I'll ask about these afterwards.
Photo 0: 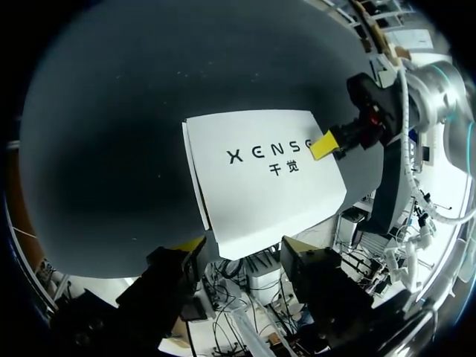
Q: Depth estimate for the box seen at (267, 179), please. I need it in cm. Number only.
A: 16.0
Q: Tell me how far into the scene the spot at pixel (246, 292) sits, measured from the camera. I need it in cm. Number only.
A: 103.3
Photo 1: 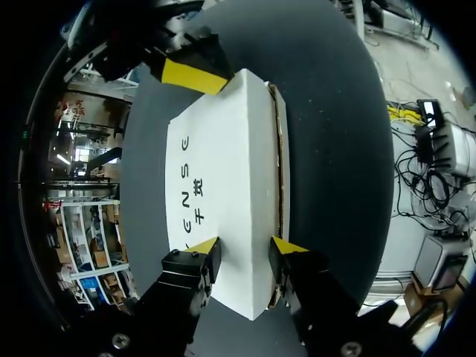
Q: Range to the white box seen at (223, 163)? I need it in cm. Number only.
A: 11.2
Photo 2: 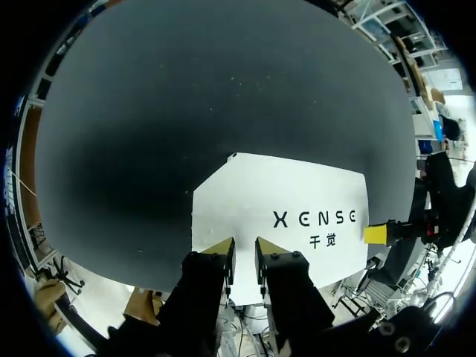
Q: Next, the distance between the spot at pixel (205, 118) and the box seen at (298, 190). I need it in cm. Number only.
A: 13.6
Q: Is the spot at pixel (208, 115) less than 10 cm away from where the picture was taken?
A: No.
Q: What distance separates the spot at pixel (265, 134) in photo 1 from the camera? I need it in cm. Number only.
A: 11.0
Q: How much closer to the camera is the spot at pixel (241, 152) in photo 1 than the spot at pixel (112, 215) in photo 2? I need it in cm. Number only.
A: 5.9
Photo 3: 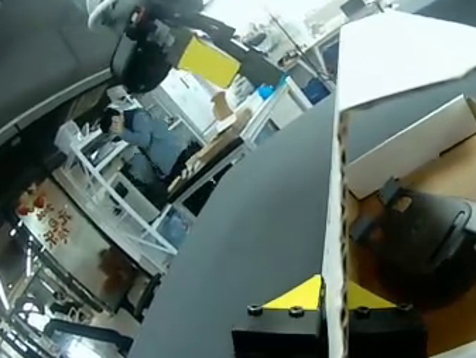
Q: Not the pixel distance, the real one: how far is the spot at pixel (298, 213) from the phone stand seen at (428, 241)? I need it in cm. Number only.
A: 22.8
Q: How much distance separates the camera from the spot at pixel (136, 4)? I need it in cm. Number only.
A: 24.1
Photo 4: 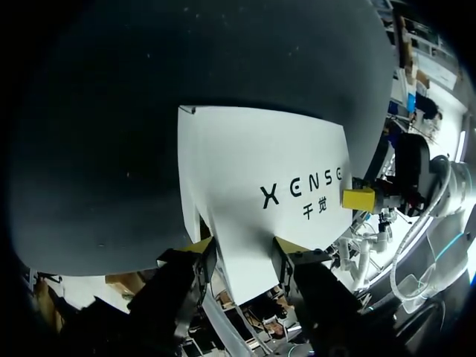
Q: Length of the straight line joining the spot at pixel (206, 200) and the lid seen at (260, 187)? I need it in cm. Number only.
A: 3.9
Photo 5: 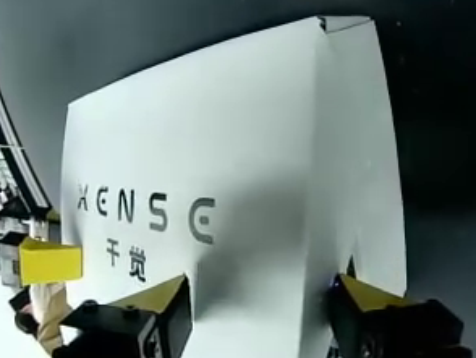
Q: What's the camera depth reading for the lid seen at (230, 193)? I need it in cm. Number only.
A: 10.7
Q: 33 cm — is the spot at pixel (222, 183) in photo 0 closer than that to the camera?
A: Yes.
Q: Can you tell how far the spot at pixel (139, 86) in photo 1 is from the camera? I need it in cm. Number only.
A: 44.0
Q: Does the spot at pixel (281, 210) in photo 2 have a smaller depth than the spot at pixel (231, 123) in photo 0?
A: Yes.
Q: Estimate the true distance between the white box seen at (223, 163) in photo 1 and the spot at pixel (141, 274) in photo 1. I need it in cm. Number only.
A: 55.3
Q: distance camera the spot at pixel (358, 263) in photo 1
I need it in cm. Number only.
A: 10.6
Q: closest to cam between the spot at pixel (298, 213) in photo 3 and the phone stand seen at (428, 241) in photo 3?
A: phone stand seen at (428, 241) in photo 3
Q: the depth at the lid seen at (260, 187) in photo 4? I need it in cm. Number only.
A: 10.9
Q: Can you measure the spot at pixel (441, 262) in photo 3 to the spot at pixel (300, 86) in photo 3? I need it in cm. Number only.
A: 428.2
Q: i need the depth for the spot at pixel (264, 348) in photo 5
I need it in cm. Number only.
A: 10.0
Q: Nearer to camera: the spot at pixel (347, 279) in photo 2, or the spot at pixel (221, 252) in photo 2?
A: spot at pixel (221, 252) in photo 2
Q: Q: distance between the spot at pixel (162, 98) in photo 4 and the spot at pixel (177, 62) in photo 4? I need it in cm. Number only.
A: 3.3
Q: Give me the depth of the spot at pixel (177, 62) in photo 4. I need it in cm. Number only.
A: 8.7
